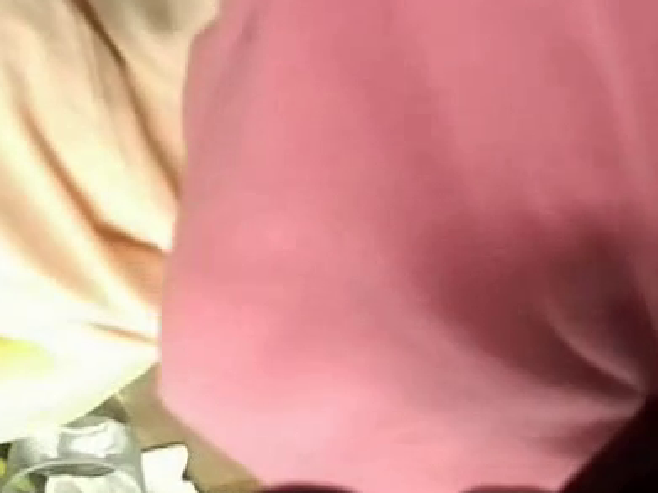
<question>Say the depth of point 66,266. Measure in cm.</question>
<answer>30.0</answer>
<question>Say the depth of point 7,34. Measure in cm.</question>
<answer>28.8</answer>
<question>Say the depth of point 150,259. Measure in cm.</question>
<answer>30.5</answer>
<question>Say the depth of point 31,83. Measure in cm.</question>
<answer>28.8</answer>
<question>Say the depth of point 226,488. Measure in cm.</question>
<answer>101.9</answer>
